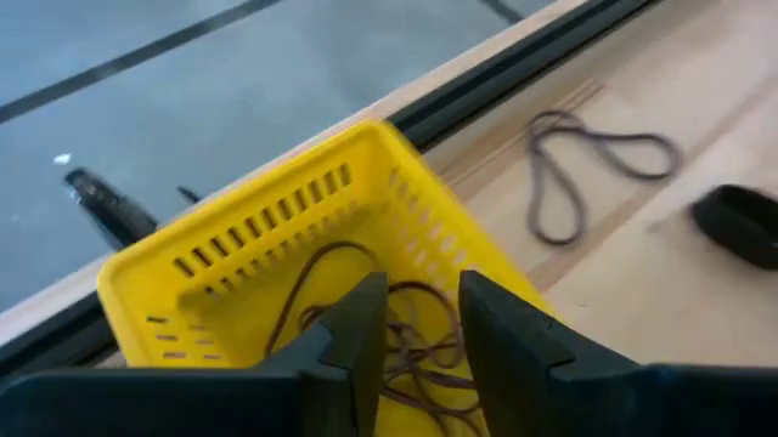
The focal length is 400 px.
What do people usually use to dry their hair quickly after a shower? A hair dryer
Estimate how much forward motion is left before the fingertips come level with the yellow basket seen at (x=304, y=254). 7.0 cm forward.
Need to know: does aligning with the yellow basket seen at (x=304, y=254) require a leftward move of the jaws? yes
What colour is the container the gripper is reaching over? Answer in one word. Yellow
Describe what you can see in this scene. A gripper with two dark fingers is above a yellow plastic basket that has dark cords inside. To the right, another dark loop of cord and a black object lie on a light wooden surface. A grey floor with a dark stripe is visible beyond the edge.
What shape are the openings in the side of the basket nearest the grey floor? Narrow slots
